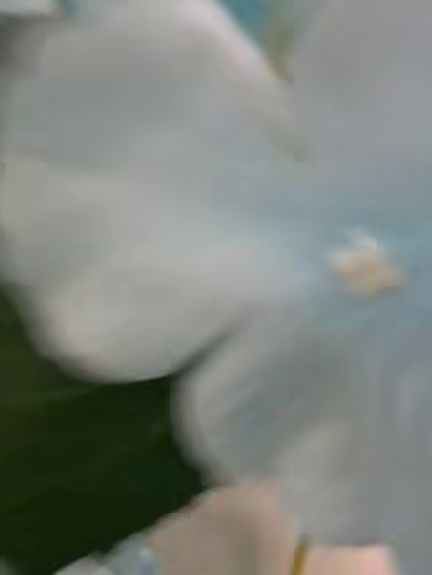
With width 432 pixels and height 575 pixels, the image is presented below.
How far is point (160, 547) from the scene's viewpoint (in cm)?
15.9

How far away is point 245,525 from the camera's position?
0.153 metres

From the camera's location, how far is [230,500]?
15.3cm

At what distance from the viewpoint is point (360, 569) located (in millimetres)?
149

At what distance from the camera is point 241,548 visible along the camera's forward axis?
0.506 ft

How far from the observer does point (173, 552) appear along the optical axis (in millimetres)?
158
